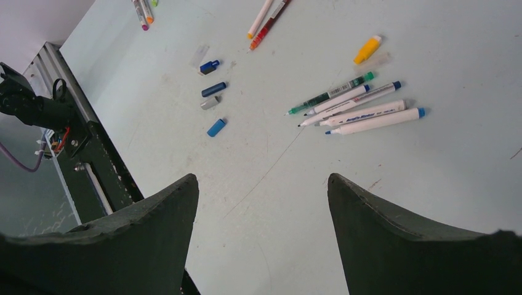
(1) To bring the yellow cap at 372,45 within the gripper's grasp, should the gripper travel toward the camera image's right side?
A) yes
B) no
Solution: A)
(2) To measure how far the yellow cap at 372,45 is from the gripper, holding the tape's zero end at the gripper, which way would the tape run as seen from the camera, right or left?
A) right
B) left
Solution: A)
